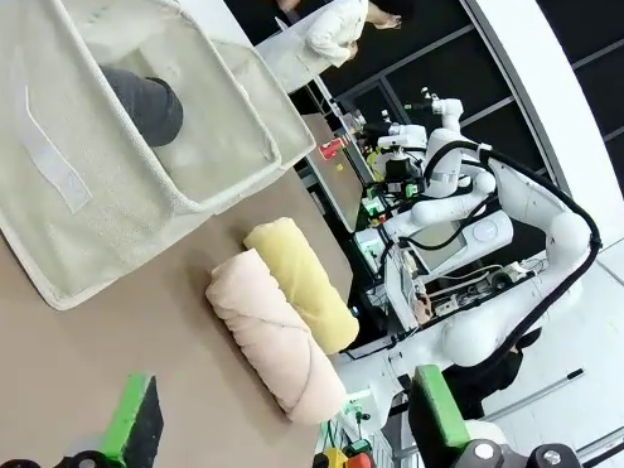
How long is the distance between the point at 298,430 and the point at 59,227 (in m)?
0.382

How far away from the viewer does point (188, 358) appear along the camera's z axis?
40.4 centimetres

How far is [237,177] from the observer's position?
1.717 feet

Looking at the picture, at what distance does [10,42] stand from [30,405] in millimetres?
242

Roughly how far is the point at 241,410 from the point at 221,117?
0.325m

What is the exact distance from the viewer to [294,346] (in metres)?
0.485

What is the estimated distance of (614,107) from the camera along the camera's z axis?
151.30 inches

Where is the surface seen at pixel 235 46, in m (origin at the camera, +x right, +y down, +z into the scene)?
(-0.125, -0.318, 0.721)

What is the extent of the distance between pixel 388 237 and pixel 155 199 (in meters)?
1.991

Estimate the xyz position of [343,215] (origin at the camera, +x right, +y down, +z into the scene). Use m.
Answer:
(0.147, -0.088, 2.131)

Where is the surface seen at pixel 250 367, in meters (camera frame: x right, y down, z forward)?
(-0.068, 0.150, 0.496)

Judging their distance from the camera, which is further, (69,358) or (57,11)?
(69,358)

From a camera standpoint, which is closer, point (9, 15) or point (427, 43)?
point (9, 15)

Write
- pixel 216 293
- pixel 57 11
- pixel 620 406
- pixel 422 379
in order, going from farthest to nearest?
pixel 620 406 → pixel 216 293 → pixel 57 11 → pixel 422 379

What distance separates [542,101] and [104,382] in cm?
461.2

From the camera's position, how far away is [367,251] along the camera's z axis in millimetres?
2162

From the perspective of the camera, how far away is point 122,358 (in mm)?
330

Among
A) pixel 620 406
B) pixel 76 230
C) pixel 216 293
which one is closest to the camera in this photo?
pixel 76 230

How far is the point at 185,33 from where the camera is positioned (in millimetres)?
486

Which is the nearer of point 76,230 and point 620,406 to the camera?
point 76,230

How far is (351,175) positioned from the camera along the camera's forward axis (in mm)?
2830

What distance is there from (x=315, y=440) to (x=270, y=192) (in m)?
0.483

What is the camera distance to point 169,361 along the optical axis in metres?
0.380
